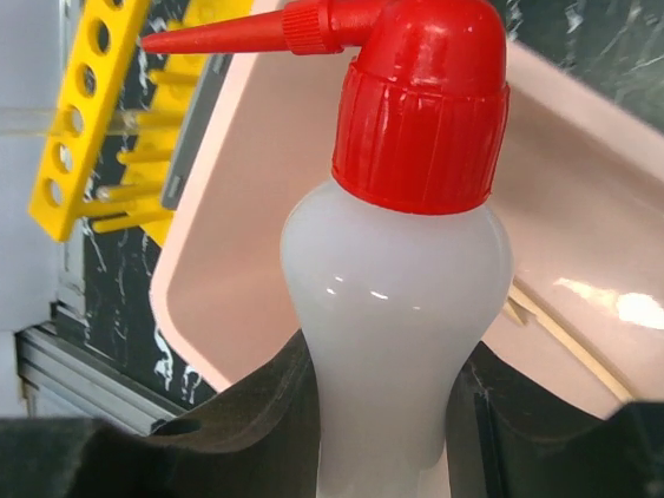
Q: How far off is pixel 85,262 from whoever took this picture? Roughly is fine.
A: Approximately 56 centimetres.
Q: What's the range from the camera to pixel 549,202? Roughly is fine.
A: Approximately 30 centimetres.
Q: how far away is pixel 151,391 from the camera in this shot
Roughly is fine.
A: Approximately 55 centimetres.
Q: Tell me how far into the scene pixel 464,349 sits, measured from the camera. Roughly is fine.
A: Approximately 10 centimetres.
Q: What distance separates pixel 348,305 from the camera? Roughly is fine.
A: Approximately 10 centimetres.
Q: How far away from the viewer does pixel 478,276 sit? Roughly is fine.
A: Approximately 9 centimetres.
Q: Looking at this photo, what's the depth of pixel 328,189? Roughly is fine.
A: Approximately 10 centimetres.
